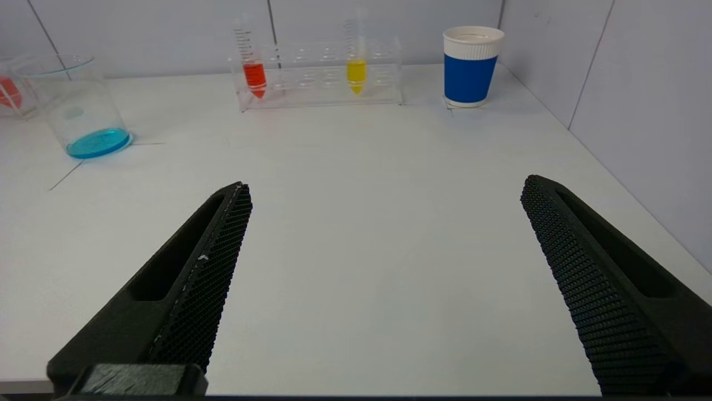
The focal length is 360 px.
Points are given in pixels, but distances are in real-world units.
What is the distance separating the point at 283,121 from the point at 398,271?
30.0 cm

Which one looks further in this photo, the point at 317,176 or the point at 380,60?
the point at 380,60

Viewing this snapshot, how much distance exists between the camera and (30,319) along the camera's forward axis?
25.9 cm

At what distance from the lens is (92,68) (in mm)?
401

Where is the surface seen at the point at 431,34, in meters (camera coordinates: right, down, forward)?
(0.130, -0.304, 0.641)

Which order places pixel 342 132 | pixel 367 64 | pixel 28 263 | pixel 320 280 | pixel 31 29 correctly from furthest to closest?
pixel 31 29 → pixel 367 64 → pixel 342 132 → pixel 28 263 → pixel 320 280

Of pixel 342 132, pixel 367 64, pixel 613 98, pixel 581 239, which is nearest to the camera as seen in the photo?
pixel 581 239

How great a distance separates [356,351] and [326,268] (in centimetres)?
7.5

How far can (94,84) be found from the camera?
1.340ft

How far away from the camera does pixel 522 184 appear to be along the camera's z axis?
1.184 ft

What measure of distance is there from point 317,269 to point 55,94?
35.3 centimetres

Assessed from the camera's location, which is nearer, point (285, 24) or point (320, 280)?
point (320, 280)

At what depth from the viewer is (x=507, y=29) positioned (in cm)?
61.1

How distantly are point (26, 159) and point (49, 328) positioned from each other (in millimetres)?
311

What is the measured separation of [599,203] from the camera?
0.334 meters

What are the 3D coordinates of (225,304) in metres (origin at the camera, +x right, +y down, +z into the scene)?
(-0.097, 0.072, 0.262)

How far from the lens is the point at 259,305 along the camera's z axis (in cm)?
26.0

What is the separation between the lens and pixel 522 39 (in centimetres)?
55.8

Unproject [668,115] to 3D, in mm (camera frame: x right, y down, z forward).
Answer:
(258, -75, 299)

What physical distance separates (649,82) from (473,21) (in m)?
0.383

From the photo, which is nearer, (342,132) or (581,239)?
(581,239)

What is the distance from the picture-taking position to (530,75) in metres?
0.538

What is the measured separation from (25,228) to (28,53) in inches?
20.13
